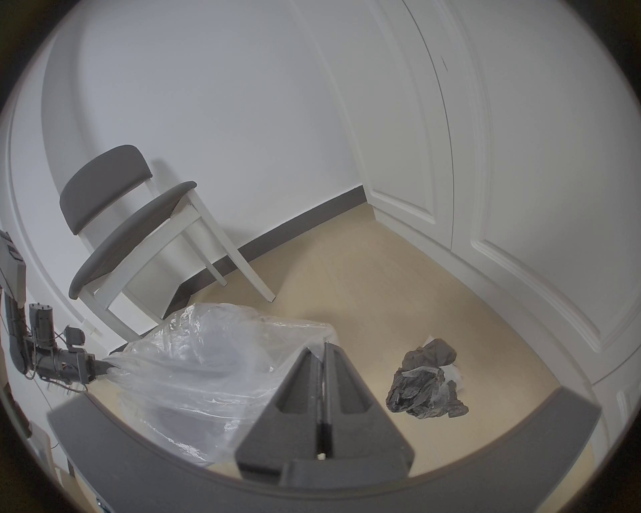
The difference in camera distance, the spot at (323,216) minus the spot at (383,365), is 56.2 cm.
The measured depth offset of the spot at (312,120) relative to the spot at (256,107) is 8.5 cm.
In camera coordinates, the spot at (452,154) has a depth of 21.4 cm.
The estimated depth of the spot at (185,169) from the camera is 57.2 cm.
